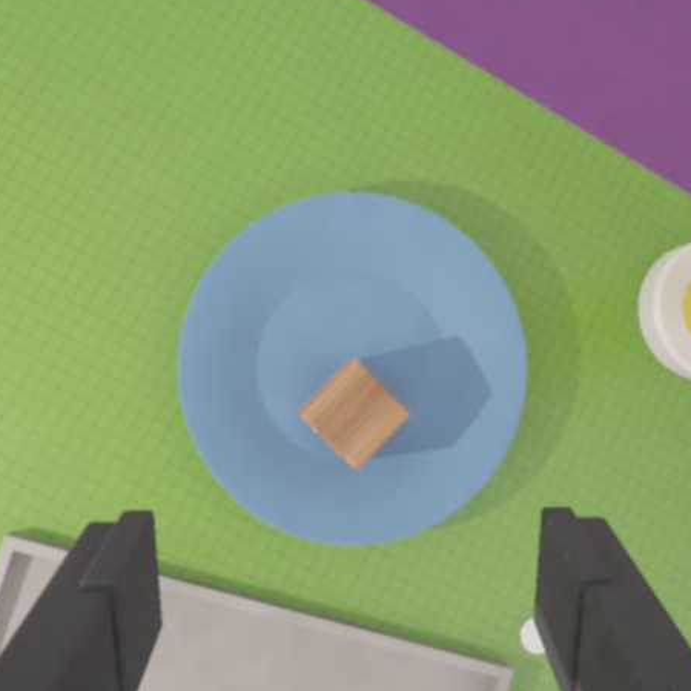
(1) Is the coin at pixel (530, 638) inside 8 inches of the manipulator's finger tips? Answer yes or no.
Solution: No.
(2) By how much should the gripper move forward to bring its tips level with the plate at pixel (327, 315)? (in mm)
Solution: 311 millimeters in the pointing direction.
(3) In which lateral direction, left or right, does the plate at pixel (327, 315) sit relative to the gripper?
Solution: Left, that's it.
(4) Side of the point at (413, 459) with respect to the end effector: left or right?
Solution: Should be right.
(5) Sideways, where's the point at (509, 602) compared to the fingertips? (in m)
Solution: For the point at (509, 602): 0.095 meters to the right.
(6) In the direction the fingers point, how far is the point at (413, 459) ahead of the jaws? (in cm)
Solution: 28.7 centimeters along the approach axis.
